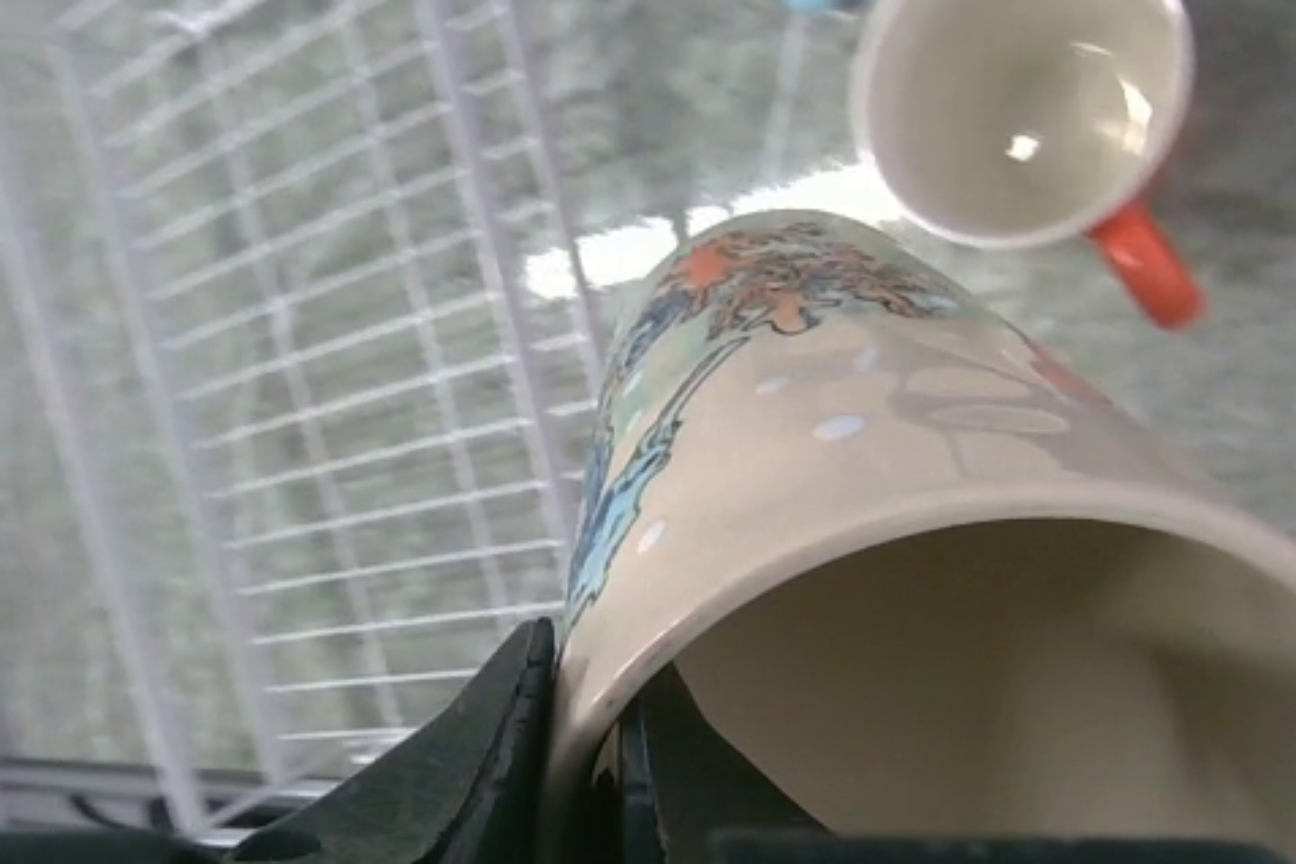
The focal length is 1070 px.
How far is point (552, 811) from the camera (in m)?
0.108
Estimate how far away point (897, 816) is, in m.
0.159
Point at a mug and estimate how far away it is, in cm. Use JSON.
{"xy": [1022, 74], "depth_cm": 36.4}
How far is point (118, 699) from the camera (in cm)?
70.9
